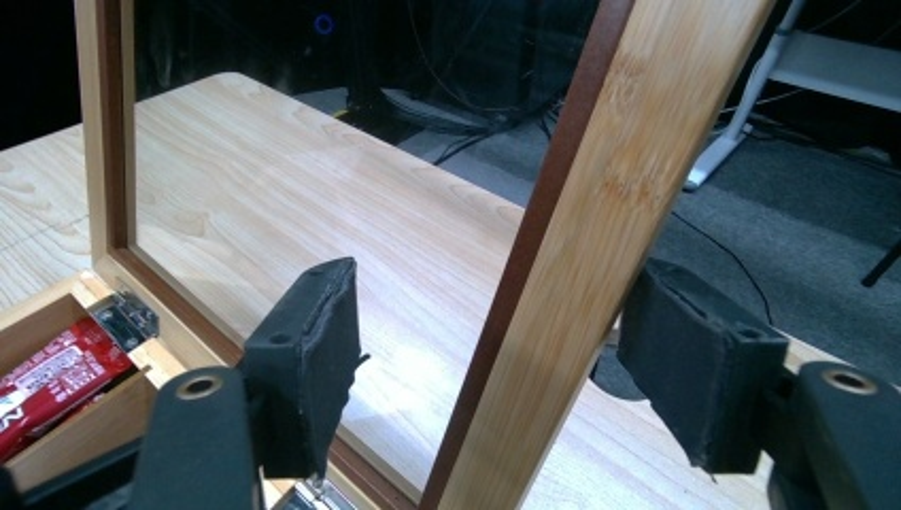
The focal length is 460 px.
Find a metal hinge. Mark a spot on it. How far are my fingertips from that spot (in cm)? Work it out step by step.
Where the fingertips would meet: pixel (485, 290), depth ≈ 11.2 cm
Metal hinge: pixel (126, 319), depth ≈ 20.5 cm
Forward = object depth − fingertip depth = 20.5 − 11.2 = 9.3 cm
Right of the fingertips ≈ -15.3 cm
Down from the fingertips ≈ 2.0 cm
Straight-line distance = √(forward² + right² + down²) = √(9.3² + (-15.3)² + 2.0²) = 18.0 cm
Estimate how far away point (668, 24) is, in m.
0.067
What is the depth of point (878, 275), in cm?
116.4
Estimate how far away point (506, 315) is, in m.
0.100
